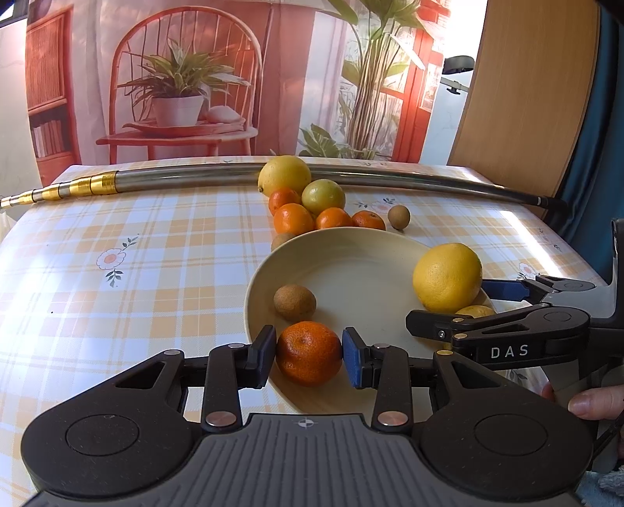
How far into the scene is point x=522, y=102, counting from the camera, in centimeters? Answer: Somewhere near 48.0 centimeters.
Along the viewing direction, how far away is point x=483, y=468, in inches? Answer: The depth is 1.5 inches.
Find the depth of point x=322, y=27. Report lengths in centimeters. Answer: The camera is 54.6 centimeters from point x=322, y=27.
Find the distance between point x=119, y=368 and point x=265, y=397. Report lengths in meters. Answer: approx 0.100 meters
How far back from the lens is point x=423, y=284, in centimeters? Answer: The depth is 20.6 centimeters.
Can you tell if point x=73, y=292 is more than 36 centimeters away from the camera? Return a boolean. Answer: false
